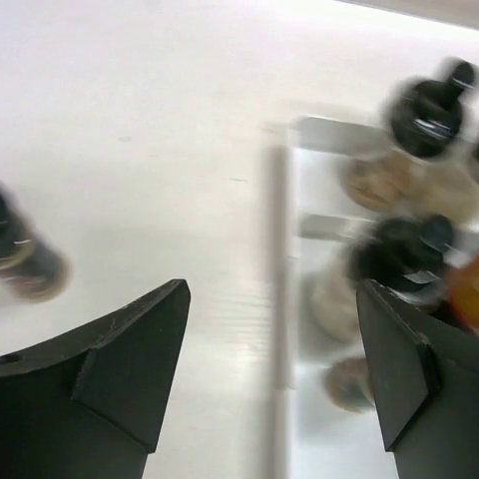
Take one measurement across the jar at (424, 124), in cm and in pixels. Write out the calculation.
True size ≈ 14.2 cm
Opposite edges: (367, 208), (466, 63)
Size in pixels = √((466 − 367)² + (208 − 63)²) = 176 px
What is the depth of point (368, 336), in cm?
13.1
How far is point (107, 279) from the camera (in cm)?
29.6
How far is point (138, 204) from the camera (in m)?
0.32
